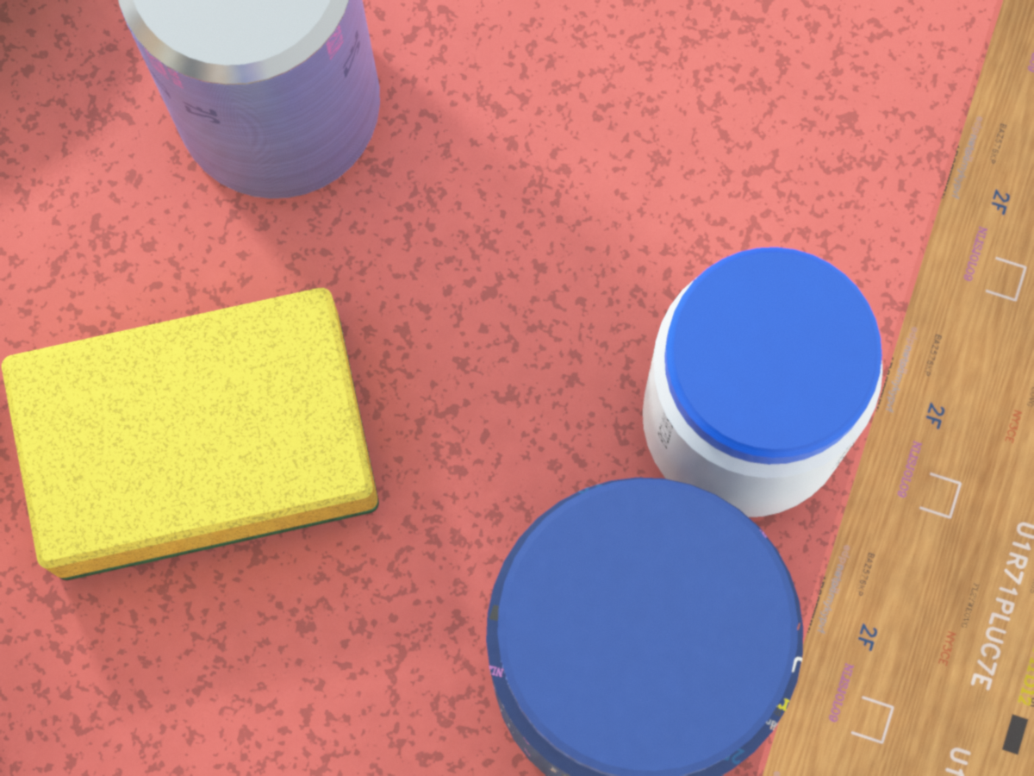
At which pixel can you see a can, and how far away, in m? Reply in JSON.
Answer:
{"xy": [263, 86], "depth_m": 0.673}

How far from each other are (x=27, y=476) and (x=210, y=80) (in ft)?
0.469

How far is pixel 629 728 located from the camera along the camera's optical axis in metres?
0.632

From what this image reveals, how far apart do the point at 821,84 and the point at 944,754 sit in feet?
2.982

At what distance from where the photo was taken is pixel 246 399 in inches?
29.02

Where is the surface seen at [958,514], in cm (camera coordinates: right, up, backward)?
(29.7, -8.5, -164.4)

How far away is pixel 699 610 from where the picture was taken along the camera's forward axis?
25.11 inches

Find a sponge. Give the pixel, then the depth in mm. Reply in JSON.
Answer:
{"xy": [189, 434], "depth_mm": 735}

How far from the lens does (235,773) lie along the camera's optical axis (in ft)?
2.452

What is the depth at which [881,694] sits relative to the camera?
1.621 meters

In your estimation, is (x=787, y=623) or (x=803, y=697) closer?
(x=787, y=623)

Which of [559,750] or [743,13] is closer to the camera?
[559,750]

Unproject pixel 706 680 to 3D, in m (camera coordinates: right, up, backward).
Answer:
(0.049, -0.076, -0.634)

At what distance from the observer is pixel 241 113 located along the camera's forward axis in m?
0.693

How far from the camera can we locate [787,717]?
5.309ft

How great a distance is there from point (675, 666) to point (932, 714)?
3.348ft

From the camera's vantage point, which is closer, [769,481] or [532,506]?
[769,481]

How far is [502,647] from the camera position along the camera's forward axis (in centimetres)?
63.7

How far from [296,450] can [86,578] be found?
3.27 inches
